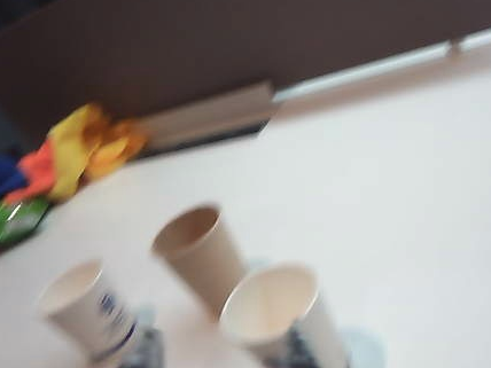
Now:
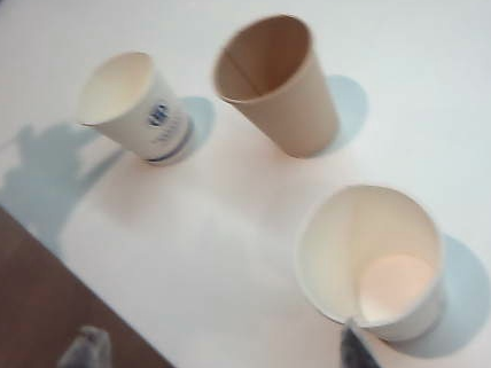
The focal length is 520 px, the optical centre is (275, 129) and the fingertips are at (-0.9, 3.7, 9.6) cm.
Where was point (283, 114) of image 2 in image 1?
[205, 264]
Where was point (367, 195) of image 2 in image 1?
[270, 279]
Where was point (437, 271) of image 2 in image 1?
[319, 289]
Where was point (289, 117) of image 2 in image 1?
[210, 269]
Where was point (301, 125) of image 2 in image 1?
[219, 279]
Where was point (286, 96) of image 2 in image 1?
[205, 245]
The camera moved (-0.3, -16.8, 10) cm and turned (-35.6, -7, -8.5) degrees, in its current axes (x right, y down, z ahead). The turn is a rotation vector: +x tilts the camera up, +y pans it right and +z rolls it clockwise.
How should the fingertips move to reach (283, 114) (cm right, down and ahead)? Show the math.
Same point in image 1: (205, 264)
Lens distortion: small
Without the rotation = (205, 264) rotated by (35.6, 7, 8.5) degrees = (275, -78)
Shift in y = -78 − 114 = -192 px
Pixels from centre = -78 − 129 = -207 px
Depth = (focal length × move down − pixels from centre × move ahead) ÷ shift = (520 × (-16.8) − (-207) × 10) ÷ (-192) = (-8736 − (-2070)) ÷ (-192) = -6666 ÷ (-192) = 34.7 cm
Right of the camera = (x − centre x) × depth ÷ focal length = (283 − 275) × 34.7 ÷ 520 = 0.5 cm
Down from the camera = (y − centre y) × depth ÷ focal length = (114 − 129) × 34.7 ÷ 520 = -1.0 cm
From the fingertips = (right, down, depth) − fingertips = (0.5, -1.0, 34.7) − (-0.9, 3.7, 9.6) = (1.4, -4.7, 25.1) cm
Between the fingers? no
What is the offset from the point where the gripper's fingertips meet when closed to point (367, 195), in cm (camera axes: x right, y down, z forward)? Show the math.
Same point in image 1: (270, 279)
Lens distortion: small
Without the rotation = (270, 279) rotated by (35.6, 7, 8.5) degrees = (339, -52)
Shift in y = -52 − 195 = -247 px
Pixels from centre = -52 − 129 = -181 px
Depth = (focal length × move down − pixels from centre × move ahead) ÷ shift = (520 × (-16.8) − (-181) × 10) ÷ (-247) = (-8736 − (-1810)) ÷ (-247) = -6926 ÷ (-247) = 28.0 cm
Right of the camera = (x − centre x) × depth ÷ focal length = (367 − 275) × 28.0 ÷ 520 = 5.0 cm
Down from the camera = (y − centre y) × depth ÷ focal length = (195 − 129) × 28.0 ÷ 520 = 3.6 cm
From the fingertips = (right, down, depth) − fingertips = (5.0, 3.6, 28.0) − (-0.9, 3.7, 9.6) = (5.9, -0.1, 18.4) cm
Between the fingers? no
